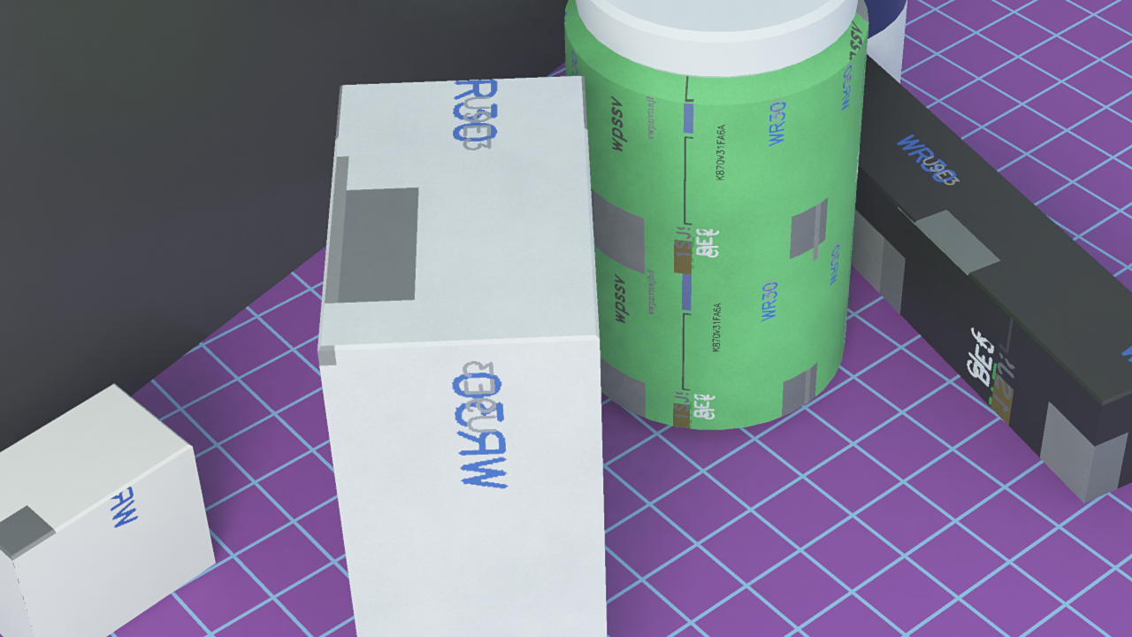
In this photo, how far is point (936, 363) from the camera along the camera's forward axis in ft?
2.327

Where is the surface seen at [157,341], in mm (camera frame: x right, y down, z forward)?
(-131, 7, 708)

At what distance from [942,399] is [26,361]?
11.15 inches

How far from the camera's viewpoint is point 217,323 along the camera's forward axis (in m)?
0.730

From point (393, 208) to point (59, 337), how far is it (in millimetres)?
183

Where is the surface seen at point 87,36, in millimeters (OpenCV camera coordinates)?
(-136, -80, 628)

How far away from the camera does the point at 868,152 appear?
2.376 feet

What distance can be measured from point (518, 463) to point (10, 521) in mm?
164

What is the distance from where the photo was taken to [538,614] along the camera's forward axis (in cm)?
55.3

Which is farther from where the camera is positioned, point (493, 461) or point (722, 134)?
point (722, 134)

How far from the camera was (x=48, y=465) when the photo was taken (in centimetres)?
61.5

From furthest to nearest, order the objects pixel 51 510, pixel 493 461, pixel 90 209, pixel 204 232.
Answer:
pixel 204 232, pixel 90 209, pixel 51 510, pixel 493 461

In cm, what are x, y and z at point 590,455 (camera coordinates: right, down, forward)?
(0.6, 3.2, 51.6)

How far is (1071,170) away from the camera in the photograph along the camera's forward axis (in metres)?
0.782

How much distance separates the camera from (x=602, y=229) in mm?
649

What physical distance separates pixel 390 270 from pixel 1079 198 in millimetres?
342

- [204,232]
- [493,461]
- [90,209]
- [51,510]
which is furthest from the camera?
[204,232]

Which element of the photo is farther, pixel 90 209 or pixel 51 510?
pixel 90 209

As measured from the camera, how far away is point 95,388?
2.272 feet

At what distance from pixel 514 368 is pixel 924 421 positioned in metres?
0.230

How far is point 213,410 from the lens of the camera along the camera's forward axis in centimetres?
70.2

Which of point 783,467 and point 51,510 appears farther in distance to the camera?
point 783,467

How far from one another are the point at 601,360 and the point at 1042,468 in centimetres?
13.9
